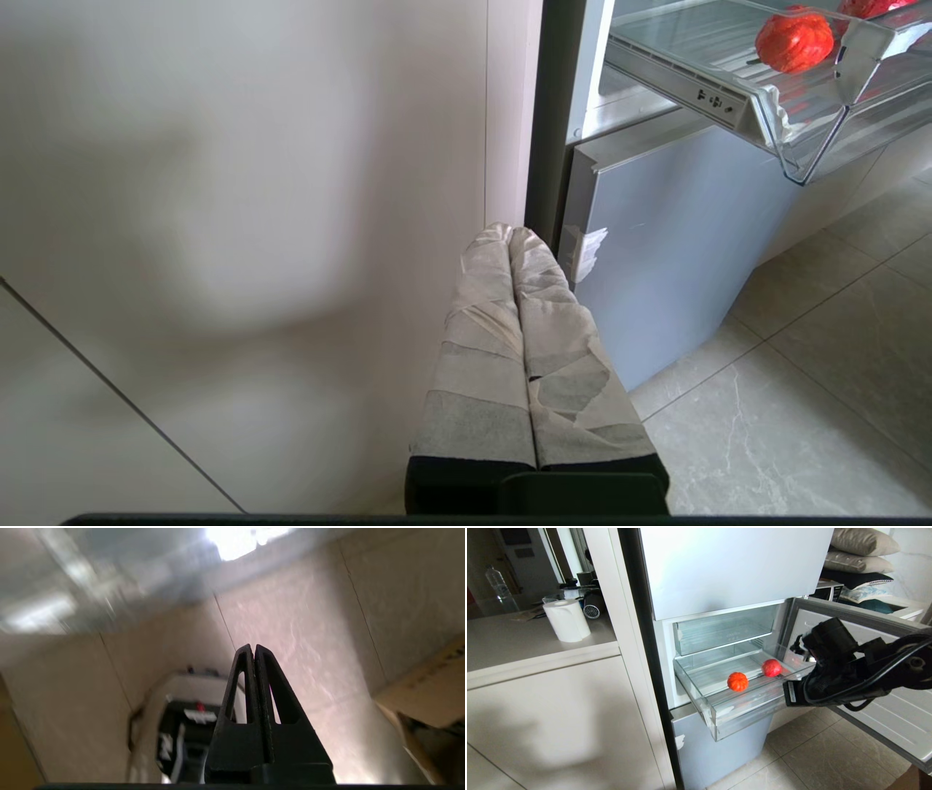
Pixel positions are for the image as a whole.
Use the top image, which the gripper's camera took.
Out of the orange-red fruit located at (x=794, y=40) and the spot at pixel (x=37, y=69), the one further from the camera is the orange-red fruit located at (x=794, y=40).
Between the spot at pixel (x=430, y=200) and the spot at pixel (x=298, y=42), the greater distance from the camera belongs to the spot at pixel (x=430, y=200).
The drawer located at (x=801, y=139) has a depth from the camera of 17.7 inches.
The range from the camera to the spot at pixel (x=605, y=254) is 26.2 inches.
Relative to the camera, the spot at pixel (x=696, y=169) sits at a depth of 25.6 inches.
